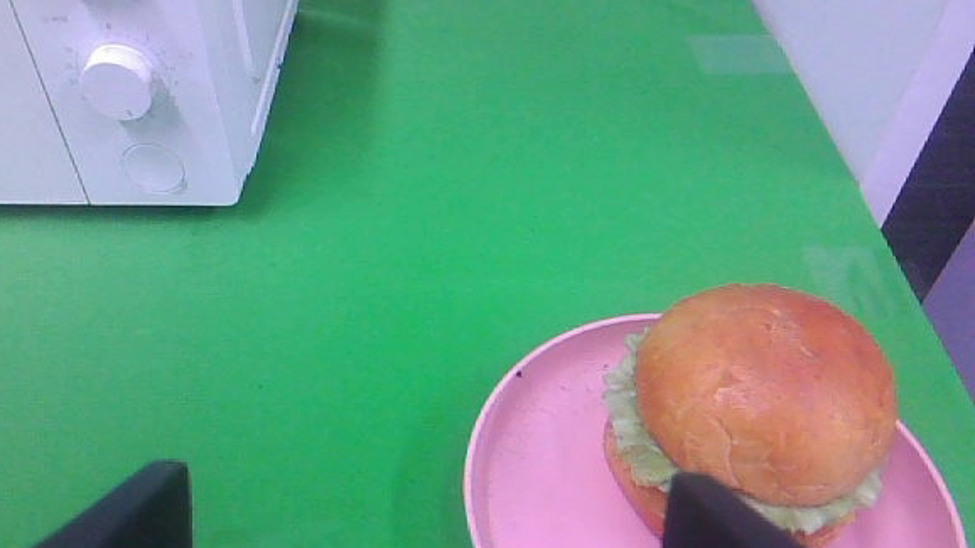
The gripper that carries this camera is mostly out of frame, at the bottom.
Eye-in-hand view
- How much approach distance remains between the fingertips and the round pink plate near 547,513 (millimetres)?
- Estimated 224mm.
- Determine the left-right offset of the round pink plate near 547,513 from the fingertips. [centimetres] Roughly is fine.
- Should be 6cm to the right.
